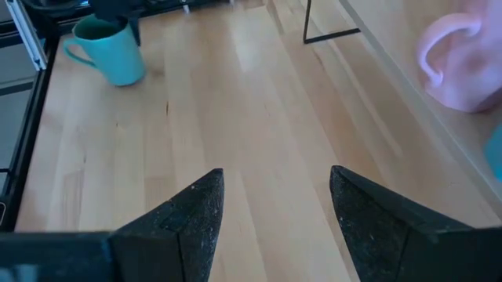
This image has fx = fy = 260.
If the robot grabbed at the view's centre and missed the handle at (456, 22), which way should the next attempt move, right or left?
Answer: Right
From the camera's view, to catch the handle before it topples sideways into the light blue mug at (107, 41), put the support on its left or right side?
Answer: Left
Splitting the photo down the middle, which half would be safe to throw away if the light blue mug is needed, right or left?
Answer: Right
